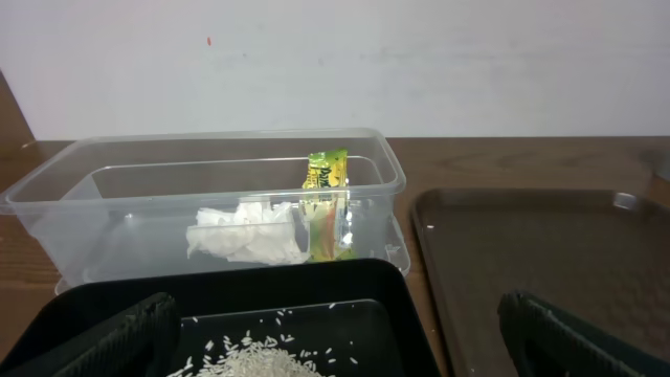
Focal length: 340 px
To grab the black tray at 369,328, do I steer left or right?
right
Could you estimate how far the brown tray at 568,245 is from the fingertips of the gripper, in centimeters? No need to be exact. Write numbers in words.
thirty-seven centimetres
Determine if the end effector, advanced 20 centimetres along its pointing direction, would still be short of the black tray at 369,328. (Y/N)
N
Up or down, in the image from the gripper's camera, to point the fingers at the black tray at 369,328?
down
